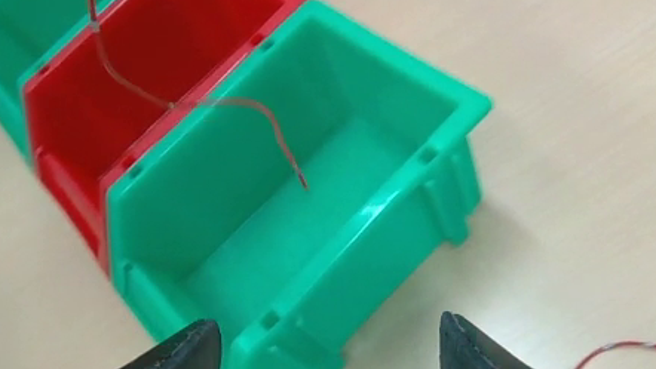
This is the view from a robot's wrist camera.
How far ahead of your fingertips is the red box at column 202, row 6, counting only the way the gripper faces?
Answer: 27.6 cm.
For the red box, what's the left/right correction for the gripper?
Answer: Left 8.6 cm.
